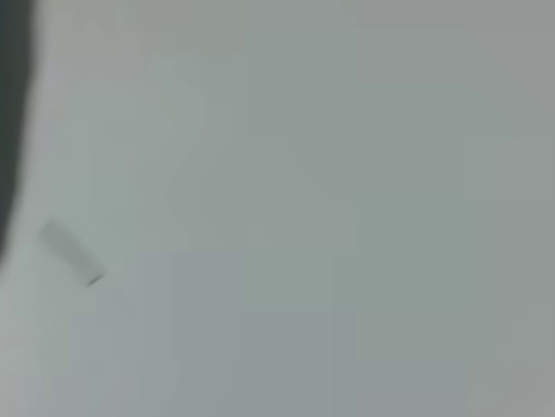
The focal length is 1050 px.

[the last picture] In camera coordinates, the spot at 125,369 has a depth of 38.9 cm.
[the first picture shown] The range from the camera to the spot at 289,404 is 38.9 cm.
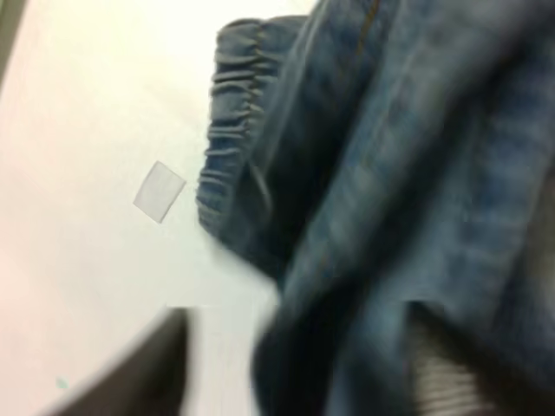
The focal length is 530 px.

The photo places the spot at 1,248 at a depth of 31.4 cm.
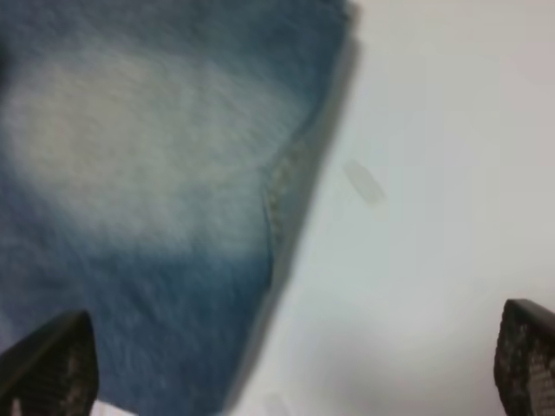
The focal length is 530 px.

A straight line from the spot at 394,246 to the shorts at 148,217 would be 13.3 cm long.
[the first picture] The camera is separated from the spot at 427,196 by 40.6 cm.
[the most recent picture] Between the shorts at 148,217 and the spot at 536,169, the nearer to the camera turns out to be the shorts at 148,217.
